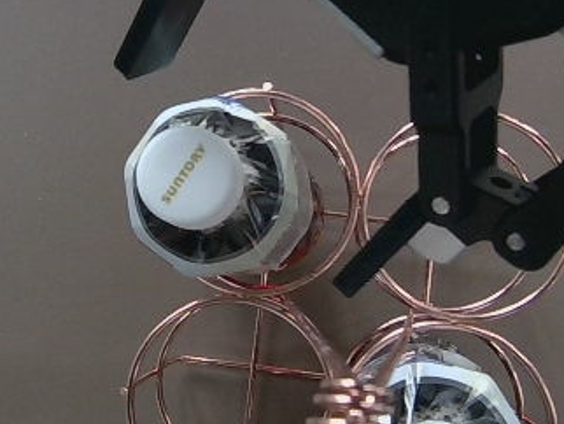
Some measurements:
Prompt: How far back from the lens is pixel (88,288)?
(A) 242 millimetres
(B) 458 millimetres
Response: B

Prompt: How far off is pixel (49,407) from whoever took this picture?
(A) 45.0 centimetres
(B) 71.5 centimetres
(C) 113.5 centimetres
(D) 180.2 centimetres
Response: A

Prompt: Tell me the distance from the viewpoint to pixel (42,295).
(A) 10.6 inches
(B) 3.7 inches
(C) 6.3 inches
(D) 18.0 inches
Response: D

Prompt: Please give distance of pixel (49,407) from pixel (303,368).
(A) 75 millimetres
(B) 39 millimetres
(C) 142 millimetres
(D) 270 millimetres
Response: C

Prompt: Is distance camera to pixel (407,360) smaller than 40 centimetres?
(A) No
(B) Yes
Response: B

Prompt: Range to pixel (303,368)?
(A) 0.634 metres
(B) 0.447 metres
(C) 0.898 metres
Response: B

